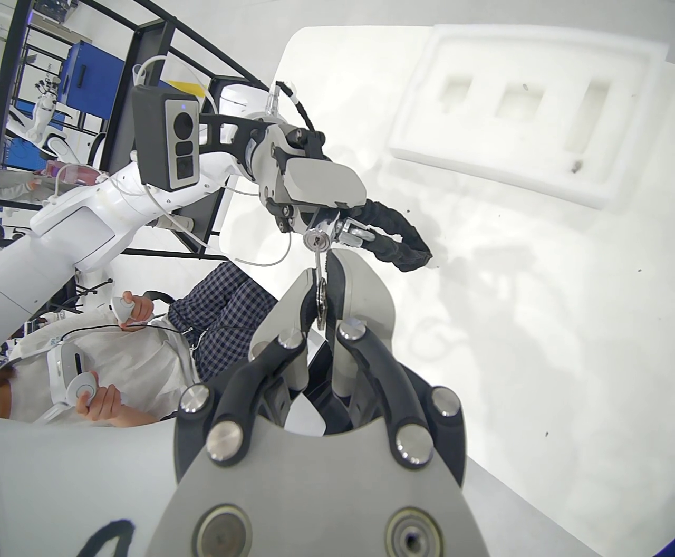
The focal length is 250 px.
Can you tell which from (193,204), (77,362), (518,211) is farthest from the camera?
(193,204)

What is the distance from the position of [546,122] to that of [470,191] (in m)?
0.125

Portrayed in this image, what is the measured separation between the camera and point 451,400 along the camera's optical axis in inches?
2.72

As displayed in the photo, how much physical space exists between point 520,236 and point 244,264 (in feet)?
1.910

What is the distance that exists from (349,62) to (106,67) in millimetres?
1882

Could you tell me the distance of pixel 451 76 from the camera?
0.376m

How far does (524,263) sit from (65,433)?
597 millimetres

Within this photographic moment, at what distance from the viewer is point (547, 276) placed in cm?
32.9

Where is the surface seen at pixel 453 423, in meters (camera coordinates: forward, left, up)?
(0.064, -0.032, -0.040)

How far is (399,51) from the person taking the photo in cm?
44.6

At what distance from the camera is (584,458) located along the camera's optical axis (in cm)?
29.3

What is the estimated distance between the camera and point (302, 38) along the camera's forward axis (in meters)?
0.579

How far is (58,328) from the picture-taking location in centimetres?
65.0

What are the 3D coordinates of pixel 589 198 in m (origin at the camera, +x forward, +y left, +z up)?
(0.282, -0.316, 0.085)

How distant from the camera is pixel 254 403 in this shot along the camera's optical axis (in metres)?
0.064

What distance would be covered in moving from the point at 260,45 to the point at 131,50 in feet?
2.931

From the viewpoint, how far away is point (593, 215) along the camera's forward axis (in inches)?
11.85

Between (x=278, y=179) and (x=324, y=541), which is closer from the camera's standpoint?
(x=324, y=541)

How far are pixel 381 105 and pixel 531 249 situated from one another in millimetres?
358

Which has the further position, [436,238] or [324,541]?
[436,238]

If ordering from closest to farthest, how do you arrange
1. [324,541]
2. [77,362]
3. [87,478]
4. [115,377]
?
1. [324,541]
2. [87,478]
3. [77,362]
4. [115,377]

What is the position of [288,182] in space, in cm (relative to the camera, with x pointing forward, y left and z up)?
(16.7, 2.8, 5.7)

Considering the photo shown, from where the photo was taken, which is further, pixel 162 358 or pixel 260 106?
pixel 162 358
